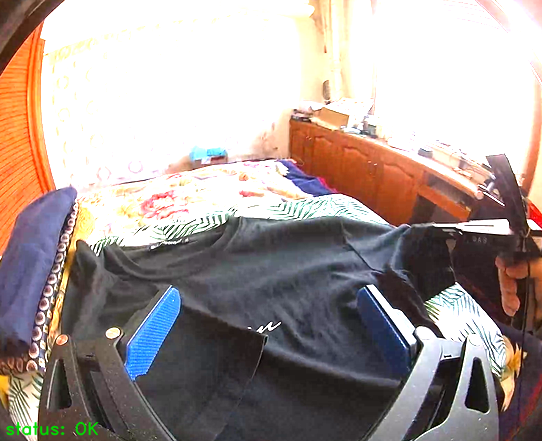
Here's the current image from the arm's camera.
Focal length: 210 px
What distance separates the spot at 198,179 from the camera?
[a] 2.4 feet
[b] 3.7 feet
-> b
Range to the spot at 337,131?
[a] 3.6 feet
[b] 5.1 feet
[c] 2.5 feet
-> b
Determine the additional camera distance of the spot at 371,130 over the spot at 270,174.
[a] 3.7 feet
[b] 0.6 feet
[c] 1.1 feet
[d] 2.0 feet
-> c
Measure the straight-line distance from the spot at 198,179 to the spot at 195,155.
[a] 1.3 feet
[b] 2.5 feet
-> b
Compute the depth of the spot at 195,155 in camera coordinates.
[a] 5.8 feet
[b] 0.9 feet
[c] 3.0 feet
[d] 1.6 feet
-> a
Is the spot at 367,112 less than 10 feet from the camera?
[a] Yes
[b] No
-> a
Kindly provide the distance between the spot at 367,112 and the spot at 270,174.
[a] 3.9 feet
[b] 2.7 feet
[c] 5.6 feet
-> a
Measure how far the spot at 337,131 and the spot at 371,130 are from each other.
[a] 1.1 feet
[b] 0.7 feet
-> a
